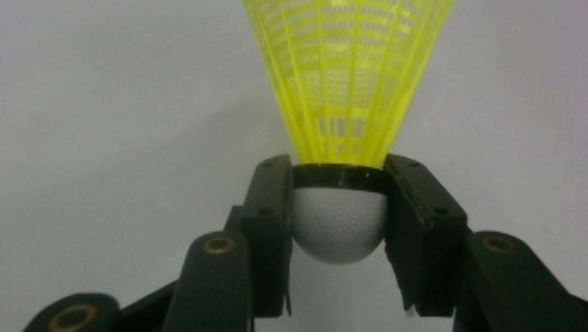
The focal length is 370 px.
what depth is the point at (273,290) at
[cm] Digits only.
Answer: 7.7
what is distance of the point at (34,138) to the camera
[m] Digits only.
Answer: 0.134
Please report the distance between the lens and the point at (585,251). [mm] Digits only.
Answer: 189
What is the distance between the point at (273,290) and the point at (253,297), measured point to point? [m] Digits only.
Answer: 0.014
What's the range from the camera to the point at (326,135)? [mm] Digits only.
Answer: 89
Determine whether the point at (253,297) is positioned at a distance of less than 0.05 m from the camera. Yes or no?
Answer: no
